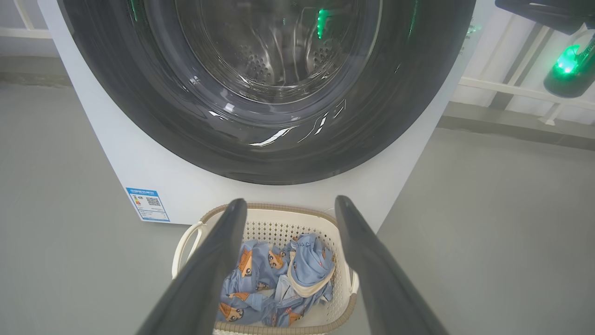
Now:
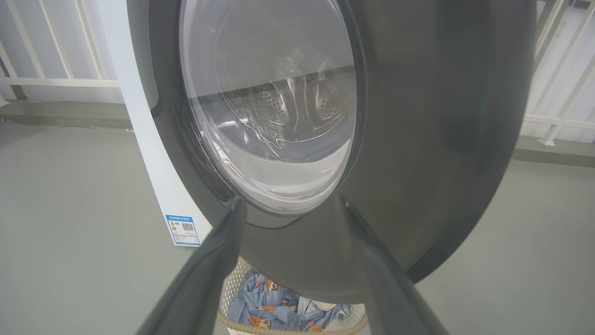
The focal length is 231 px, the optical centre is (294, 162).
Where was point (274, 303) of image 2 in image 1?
[247, 290]
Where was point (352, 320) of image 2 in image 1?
[334, 310]
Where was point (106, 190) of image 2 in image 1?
[69, 157]
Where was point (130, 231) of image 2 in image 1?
[93, 203]
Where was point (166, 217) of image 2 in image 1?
[127, 190]
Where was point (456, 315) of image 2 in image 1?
[444, 301]
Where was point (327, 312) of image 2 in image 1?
[307, 299]
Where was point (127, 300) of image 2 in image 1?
[86, 281]
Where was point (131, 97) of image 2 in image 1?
[62, 40]
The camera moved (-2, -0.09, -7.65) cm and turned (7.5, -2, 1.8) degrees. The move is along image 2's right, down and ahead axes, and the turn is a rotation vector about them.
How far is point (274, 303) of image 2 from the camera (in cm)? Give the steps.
Match in image 1: (247, 290)
Lens distortion: small
Without the rotation = (247, 290) rotated by (-7.5, 2, -1.8) degrees = (256, 333)
Disparity in y = 333 - 303 = 30 px
Pixels from centre = 333 - 162 = 171 px
Depth = (focal length × move down - pixels from centre × move ahead) / disparity = (231 × (-0.09) - 171 × (-7.65)) / 30 = (-20.79 - (-1308.15)) / 30 = 1287.36 / 30 = 42.9 cm
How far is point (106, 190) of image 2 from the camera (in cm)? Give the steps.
Match in image 1: (69, 157)
Lens distortion: too large to triangulate
Depth by eye ≈ 78.0 cm
